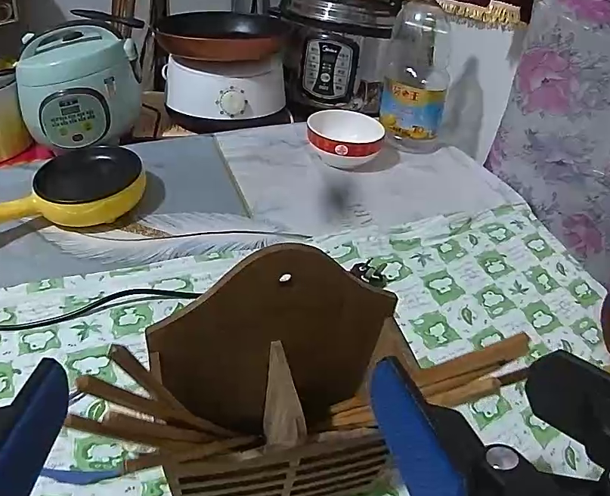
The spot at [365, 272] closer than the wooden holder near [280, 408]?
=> no
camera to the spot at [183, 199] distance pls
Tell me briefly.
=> The camera is separated from the spot at [183, 199] by 23.6 inches.
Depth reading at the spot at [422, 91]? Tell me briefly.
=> The z-distance from the camera to the spot at [422, 91] is 27.5 inches.
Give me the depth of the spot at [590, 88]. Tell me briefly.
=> The spot at [590, 88] sits 21.6 inches from the camera.
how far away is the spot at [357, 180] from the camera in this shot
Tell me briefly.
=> Along the camera's viewing axis, the spot at [357, 180] is 26.5 inches out.
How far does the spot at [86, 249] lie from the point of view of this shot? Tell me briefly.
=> The spot at [86, 249] sits 19.5 inches from the camera.
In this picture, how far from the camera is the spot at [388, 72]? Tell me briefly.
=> The spot at [388, 72] lies at roughly 28.4 inches from the camera.
